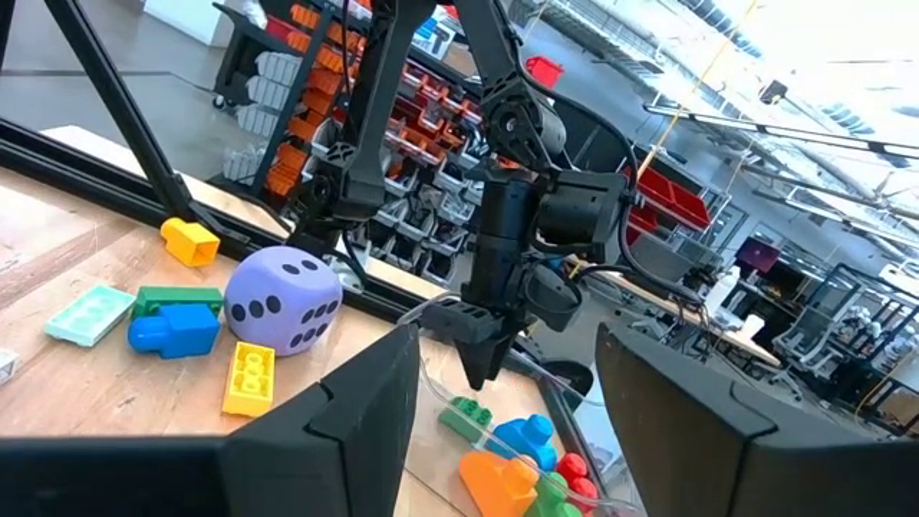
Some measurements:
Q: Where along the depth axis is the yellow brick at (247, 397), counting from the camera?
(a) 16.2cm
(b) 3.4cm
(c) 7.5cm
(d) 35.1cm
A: (d) 35.1cm
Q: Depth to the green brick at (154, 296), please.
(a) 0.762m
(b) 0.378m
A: (b) 0.378m
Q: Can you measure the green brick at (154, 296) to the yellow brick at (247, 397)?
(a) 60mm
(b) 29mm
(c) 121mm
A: (c) 121mm
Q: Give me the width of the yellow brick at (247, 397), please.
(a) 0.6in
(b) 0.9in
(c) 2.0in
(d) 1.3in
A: (d) 1.3in
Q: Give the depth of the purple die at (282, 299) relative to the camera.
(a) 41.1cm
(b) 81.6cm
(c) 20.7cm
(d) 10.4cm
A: (a) 41.1cm
